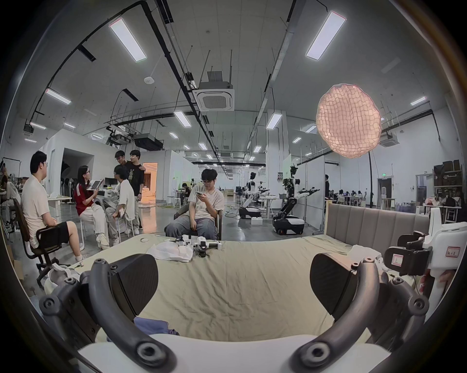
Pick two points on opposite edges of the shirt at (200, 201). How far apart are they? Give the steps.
Physical span ≈ 48.9 cm
Edge pixels: (188, 200), (224, 204)
Span in the image = √((224 - 188)² + (204 - 200)²) = 36 px
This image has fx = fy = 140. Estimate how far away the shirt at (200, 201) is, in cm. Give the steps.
Depth = focal length · physical span / span in the image = 140 · 48.9 / 36 = 190.2 cm
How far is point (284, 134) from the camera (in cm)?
635.3
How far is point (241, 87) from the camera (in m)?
4.764
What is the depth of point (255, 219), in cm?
375.0
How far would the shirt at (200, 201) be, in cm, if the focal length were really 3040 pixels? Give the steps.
Depth = focal length · physical span / span in the image = 3040 · 48.9 / 36 = 4129.3 cm
